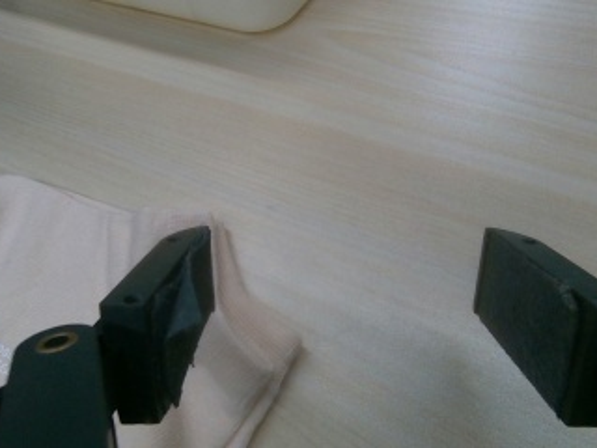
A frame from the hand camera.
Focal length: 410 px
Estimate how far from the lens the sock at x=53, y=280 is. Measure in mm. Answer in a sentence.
The depth of the sock at x=53, y=280 is 165 millimeters.
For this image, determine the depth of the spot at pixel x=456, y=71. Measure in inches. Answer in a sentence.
Measured from the camera, the spot at pixel x=456, y=71 is 7.6 inches away.
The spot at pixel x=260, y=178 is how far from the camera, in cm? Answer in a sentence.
The estimated depth of the spot at pixel x=260, y=178 from the camera is 17.7 centimeters.
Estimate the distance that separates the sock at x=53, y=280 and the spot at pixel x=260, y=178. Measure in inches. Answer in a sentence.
A string stretched from the sock at x=53, y=280 to the spot at pixel x=260, y=178 would measure 3.7 inches.
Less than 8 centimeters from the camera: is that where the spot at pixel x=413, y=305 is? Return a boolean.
False
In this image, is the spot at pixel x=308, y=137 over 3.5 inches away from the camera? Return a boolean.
True
